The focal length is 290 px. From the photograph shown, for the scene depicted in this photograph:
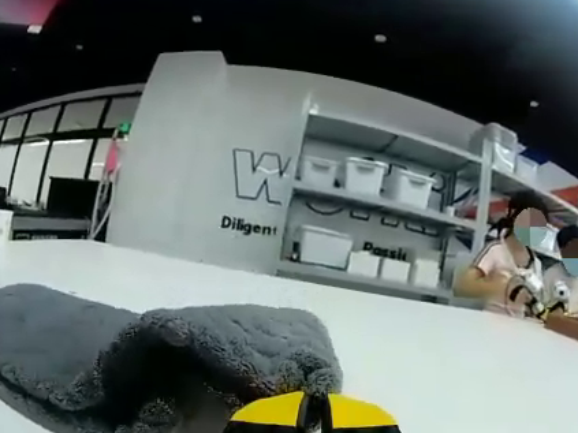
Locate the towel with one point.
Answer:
(99, 344)

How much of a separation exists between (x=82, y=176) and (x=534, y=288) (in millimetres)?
4539

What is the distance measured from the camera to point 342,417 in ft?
0.251

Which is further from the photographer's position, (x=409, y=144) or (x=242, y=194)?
(x=242, y=194)

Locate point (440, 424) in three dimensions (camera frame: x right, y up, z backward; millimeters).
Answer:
(121, -161, -162)

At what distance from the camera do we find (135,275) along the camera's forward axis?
1.709ft

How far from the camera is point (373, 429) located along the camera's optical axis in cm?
6.8

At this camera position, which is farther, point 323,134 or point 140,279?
point 323,134

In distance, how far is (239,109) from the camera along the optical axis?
105.27 inches

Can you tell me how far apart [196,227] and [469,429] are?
8.637 feet

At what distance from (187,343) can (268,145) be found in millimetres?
2659

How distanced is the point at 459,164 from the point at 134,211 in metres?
3.025

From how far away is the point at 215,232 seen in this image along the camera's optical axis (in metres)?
2.595

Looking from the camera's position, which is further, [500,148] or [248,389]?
[500,148]

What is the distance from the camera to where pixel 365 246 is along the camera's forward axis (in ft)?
8.430

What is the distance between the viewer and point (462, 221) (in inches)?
77.98

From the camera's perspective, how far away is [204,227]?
8.498 ft

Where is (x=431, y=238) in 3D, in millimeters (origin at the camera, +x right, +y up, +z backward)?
(1379, -179, -2574)
